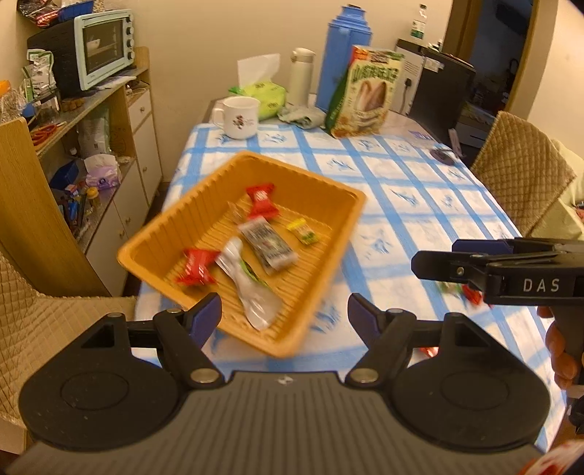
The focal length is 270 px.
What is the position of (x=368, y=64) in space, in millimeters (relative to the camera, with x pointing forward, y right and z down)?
(519, 190, -382)

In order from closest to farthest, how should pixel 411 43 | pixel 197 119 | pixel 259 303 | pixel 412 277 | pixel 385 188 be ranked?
pixel 259 303
pixel 412 277
pixel 385 188
pixel 411 43
pixel 197 119

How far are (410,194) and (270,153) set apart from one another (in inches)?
12.09

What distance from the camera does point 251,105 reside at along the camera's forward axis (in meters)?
0.582

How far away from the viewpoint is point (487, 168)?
0.901 meters

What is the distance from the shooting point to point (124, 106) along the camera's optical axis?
2.875ft

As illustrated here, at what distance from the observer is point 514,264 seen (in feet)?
0.312

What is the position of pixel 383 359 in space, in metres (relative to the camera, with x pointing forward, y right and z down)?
(0.063, 0.026, 0.034)

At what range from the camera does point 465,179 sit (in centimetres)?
61.7

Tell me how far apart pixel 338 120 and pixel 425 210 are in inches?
11.65

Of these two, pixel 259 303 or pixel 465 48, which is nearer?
pixel 259 303

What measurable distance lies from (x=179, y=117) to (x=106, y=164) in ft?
1.812

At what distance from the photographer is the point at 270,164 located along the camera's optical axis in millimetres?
415

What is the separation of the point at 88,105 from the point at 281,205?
2.414 ft

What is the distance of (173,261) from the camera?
32.7 centimetres

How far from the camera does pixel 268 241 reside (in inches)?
13.83

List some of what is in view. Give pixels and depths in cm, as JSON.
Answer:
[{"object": "oven", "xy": [99, 46], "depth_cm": 67.9}, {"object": "mug", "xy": [239, 117], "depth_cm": 54.3}, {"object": "orange tray", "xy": [175, 234], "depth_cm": 32.4}, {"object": "cloth", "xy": [420, 197], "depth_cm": 51.2}]

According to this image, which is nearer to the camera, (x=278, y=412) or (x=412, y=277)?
(x=278, y=412)
